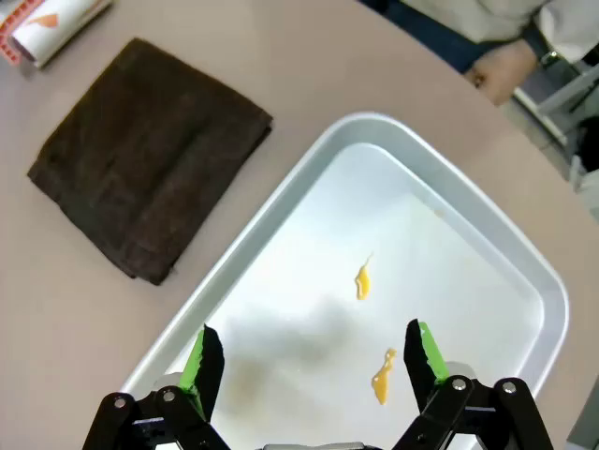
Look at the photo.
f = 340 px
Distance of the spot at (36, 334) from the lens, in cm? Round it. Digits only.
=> 22
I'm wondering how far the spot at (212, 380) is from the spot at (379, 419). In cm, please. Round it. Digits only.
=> 19
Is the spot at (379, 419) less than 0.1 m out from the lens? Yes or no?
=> No.
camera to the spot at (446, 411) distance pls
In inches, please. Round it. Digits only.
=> 3
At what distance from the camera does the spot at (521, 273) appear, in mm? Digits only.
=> 278
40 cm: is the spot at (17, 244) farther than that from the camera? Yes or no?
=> No.
